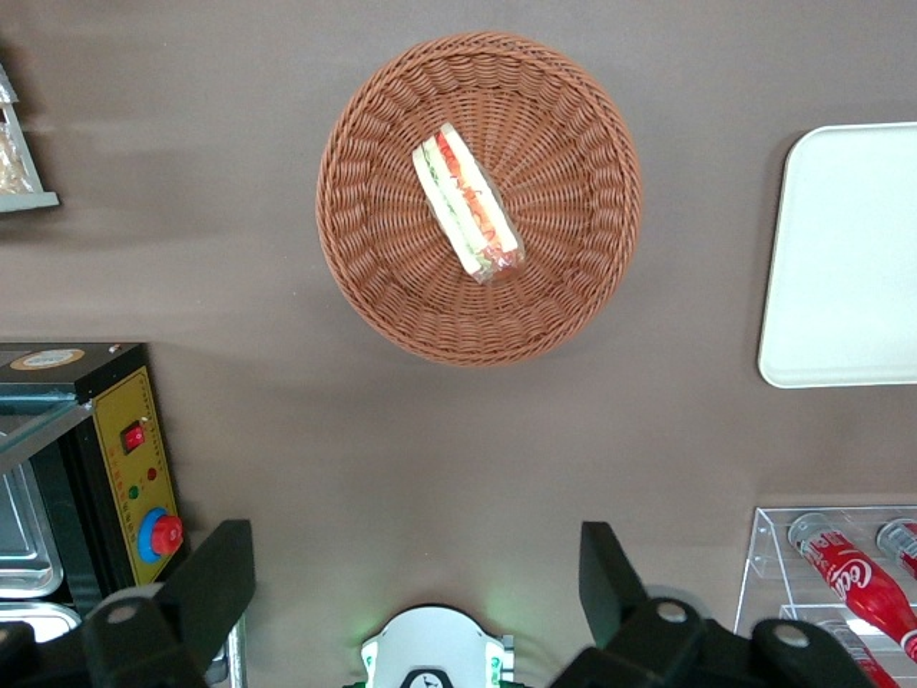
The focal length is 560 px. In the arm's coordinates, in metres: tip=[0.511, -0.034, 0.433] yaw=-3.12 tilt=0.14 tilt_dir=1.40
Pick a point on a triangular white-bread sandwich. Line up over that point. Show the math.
Triangular white-bread sandwich: at (466, 207)
Spot straight below the gripper: (459, 278)
Offset right in the image ≈ 0.009 m
Offset up in the image ≈ 0.076 m
Image right, in the arm's axes = (cos(yaw), sin(yaw)) = (cos(-3.12), sin(-3.12)) = (-1.000, -0.022)
Image up, in the arm's axes = (-sin(yaw), cos(yaw)) = (0.022, -1.000)
Move = offset right × image right + offset up × image up = 0.009 × (-1.000, -0.022) + 0.076 × (0.022, -1.000) = (-0.007, -0.076) m
Target = tip + move = (0.511, -0.034) + (-0.007, -0.076) = (0.504, -0.110) m
Distance to move = √((-0.007)² + (-0.076)²) = 0.076 m
Lined up already (within 0.02 m)? 0.076 ≥ 0.02, so no
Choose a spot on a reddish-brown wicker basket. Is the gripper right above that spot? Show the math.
Reddish-brown wicker basket: at (536, 121)
Spot straight below the gripper: (459, 278)
Offset right in the image ≈ 0.073 m
Offset up in the image ≈ 0.148 m
Image right, in the arm's axes = (cos(yaw), sin(yaw)) = (cos(-3.12), sin(-3.12)) = (-1.000, -0.022)
Image up, in the arm's axes = (-sin(yaw), cos(yaw)) = (0.022, -1.000)
Move = offset right × image right + offset up × image up = 0.073 × (-1.000, -0.022) + 0.148 × (0.022, -1.000) = (-0.070, -0.150) m
Target = tip + move = (0.511, -0.034) + (-0.070, -0.150) = (0.441, -0.184) m
Distance to move = √((-0.070)² + (-0.150)²) = 0.166 m
Lined up (within 0.02 m)? 0.166 ≥ 0.02, so no
